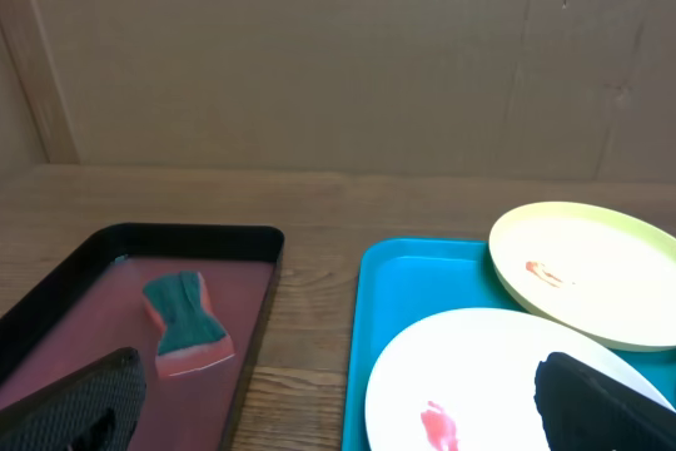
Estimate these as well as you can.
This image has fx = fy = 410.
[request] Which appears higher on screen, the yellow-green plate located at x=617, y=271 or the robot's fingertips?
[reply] The yellow-green plate located at x=617, y=271.
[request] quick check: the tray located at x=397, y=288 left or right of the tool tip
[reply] Right.
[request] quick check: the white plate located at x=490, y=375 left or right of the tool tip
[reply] Right.
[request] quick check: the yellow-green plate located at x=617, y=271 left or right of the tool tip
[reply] Right.
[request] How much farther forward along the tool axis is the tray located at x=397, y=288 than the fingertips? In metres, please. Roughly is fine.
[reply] 0.24 metres.
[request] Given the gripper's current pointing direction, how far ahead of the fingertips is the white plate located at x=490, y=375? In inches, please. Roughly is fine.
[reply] 6 inches.
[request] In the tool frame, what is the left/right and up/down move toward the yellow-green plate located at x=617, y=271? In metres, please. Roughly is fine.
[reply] Right 0.26 metres / down 0.13 metres.
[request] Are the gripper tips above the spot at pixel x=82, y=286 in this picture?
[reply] No.
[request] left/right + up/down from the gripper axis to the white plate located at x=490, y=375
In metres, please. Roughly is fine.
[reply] Right 0.11 metres / down 0.15 metres.
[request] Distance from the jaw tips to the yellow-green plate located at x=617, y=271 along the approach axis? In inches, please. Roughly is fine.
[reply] 10 inches.
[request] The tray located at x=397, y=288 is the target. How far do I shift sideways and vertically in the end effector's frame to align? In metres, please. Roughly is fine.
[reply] Right 0.05 metres / down 0.14 metres.
